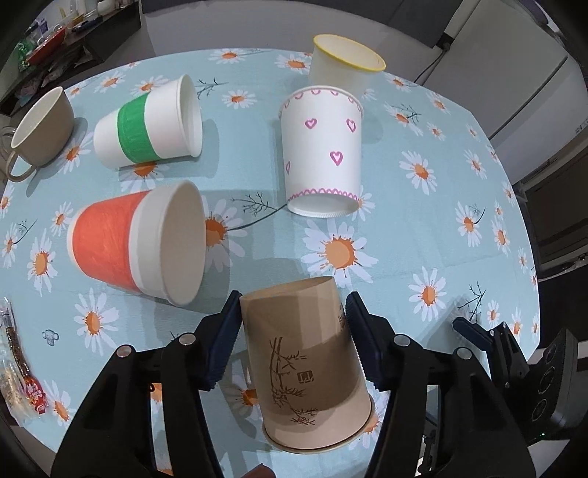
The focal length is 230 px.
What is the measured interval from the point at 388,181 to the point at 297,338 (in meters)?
0.194

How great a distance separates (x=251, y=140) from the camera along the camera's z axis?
0.658ft

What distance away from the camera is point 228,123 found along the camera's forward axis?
203 mm

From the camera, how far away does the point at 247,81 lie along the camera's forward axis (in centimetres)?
23.1

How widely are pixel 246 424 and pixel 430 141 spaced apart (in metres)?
0.397

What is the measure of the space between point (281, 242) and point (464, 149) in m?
0.374

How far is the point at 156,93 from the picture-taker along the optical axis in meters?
0.121

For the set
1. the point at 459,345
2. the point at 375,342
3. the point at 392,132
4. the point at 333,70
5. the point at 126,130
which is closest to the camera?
the point at 375,342

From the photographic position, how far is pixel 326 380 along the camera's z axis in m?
0.085

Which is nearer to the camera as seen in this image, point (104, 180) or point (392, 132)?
point (104, 180)

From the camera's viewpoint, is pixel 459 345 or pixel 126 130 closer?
pixel 126 130

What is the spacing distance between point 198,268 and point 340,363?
106 millimetres

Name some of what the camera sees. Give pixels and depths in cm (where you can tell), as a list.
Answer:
- green-banded cup (147, 123): 12.4 cm
- orange-banded cup (140, 243): 9.0 cm
- tan mug (42, 127)
- heart-patterned cup (322, 153): 13.9 cm
- brown paper cup (309, 368): 8.5 cm

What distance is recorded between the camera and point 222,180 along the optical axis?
0.182 meters

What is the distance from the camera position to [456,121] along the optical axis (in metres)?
0.327

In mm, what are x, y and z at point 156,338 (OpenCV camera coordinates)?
(-100, 72, 133)

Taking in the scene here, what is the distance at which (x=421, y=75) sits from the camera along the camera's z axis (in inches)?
28.17

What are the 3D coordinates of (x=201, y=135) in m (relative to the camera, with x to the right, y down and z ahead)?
(-0.088, -0.100, 0.188)
